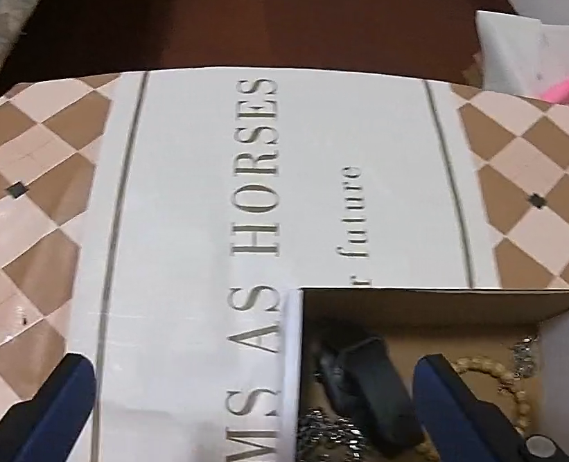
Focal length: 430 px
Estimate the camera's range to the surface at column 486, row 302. 19.0 centimeters
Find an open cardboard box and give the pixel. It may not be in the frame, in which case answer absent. column 290, row 433
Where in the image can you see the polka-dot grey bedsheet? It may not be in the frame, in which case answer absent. absent
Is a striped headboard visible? No
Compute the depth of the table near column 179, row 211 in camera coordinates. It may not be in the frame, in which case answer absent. 25.8 centimeters
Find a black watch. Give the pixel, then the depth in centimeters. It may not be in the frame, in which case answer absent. column 373, row 398, 17.1 centimeters
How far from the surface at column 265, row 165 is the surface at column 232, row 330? 10.9 centimeters
